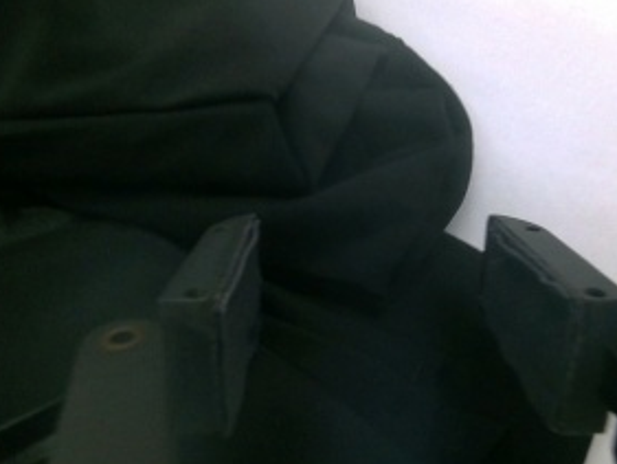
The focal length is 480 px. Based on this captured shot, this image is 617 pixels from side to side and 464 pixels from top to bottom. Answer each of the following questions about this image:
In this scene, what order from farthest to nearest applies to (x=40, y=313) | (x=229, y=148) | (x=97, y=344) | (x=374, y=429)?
(x=229, y=148), (x=40, y=313), (x=374, y=429), (x=97, y=344)

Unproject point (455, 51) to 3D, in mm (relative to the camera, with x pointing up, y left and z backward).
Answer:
(74, -61, -192)

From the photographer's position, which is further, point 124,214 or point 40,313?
point 124,214

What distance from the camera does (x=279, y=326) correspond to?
0.11 m

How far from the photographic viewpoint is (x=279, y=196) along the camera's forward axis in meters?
0.14

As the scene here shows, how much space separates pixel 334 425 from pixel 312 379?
1.0 centimetres

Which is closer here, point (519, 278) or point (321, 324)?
point (519, 278)

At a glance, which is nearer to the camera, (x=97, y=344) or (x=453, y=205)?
(x=97, y=344)

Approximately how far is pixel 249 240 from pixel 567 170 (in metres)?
0.12

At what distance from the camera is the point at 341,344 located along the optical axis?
10.0 centimetres

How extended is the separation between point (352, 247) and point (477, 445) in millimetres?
51

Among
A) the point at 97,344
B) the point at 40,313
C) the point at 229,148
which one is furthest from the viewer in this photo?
the point at 229,148

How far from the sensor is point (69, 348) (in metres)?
0.10

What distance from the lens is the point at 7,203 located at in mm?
155

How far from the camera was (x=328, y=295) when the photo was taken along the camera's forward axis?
0.11 meters

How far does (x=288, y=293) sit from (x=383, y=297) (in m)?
0.02

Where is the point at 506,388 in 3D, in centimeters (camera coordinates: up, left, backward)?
(-3.0, -3.8, -9.0)

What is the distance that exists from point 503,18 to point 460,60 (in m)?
0.04

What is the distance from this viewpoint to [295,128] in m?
0.15

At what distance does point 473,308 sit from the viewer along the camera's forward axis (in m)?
0.10

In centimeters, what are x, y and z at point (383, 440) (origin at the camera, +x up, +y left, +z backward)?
(-3.8, -1.4, -8.8)

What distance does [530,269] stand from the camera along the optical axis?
7.9cm
